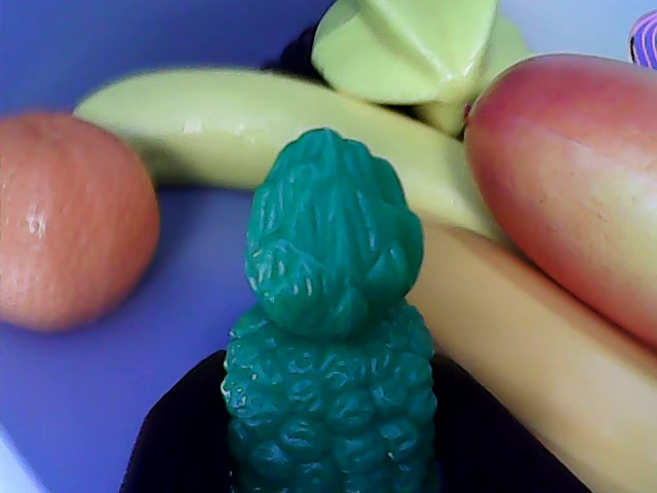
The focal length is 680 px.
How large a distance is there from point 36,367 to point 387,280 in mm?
98

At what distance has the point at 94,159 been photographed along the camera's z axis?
0.144m

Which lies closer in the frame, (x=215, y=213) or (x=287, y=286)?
(x=287, y=286)

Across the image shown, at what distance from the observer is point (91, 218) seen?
0.140m

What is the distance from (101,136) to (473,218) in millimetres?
93

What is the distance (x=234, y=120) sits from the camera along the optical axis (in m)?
0.197

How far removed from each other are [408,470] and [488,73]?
132 millimetres

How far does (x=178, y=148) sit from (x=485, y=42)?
0.095 metres

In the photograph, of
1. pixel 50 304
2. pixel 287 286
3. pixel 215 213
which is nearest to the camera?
pixel 287 286

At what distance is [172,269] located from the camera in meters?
0.183

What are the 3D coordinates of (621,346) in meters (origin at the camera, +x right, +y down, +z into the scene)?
(0.052, 0.020, 0.128)

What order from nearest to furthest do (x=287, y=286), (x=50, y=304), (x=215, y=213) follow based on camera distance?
(x=287, y=286)
(x=50, y=304)
(x=215, y=213)

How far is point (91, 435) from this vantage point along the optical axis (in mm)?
146

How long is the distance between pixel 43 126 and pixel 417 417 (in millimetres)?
103

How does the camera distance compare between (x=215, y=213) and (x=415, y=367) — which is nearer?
(x=415, y=367)

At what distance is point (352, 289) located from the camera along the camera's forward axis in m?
0.099

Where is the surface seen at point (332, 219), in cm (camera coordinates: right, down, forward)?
(-0.3, -0.4, 10.1)

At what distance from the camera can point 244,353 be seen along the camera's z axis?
103mm

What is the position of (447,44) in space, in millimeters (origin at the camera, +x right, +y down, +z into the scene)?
(27, -57, 191)

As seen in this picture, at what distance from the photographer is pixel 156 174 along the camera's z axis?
20.5cm

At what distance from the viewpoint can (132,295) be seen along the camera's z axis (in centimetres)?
17.3
